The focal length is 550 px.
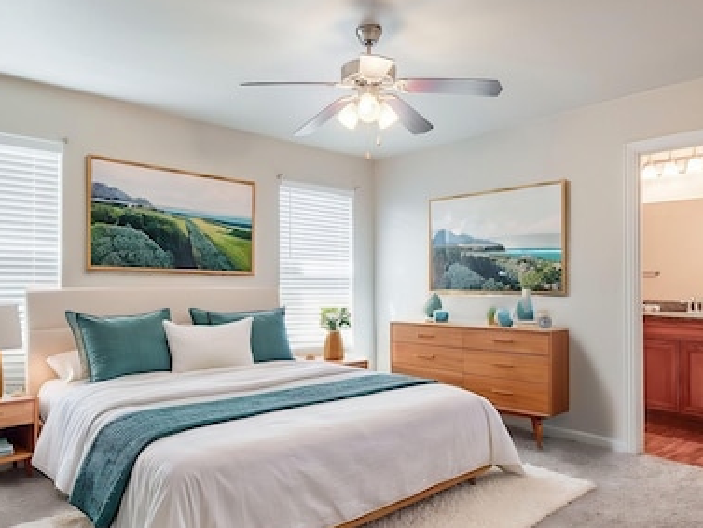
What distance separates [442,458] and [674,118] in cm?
289

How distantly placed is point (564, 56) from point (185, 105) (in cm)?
273

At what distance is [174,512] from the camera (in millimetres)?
1973

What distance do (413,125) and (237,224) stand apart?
2.24 meters

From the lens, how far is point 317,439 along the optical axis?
2.50 m

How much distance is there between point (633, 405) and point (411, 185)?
2906 mm

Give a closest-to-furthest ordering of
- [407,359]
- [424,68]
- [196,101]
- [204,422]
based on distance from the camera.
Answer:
[204,422], [424,68], [196,101], [407,359]

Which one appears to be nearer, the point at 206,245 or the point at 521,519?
the point at 521,519

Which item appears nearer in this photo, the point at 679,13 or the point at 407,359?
the point at 679,13

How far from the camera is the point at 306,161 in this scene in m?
5.54

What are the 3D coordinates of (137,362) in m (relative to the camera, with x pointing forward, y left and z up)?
(3.52, 1.40, -0.65)

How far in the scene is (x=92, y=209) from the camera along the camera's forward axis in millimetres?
4092

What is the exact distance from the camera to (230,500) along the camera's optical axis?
2.14 metres

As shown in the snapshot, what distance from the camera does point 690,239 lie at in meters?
5.70

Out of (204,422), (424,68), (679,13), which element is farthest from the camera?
(424,68)

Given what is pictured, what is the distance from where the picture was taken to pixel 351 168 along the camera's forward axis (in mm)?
5969

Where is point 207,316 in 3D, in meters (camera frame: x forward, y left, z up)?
(4.27, 1.13, -0.41)

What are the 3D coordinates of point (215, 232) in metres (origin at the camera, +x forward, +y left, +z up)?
(4.81, 1.20, 0.27)

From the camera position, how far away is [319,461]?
247 cm

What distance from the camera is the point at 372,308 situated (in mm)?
6111

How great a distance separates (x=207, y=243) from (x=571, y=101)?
3.13 metres

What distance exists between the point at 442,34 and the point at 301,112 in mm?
1660

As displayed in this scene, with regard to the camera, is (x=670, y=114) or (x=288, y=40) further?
(x=670, y=114)
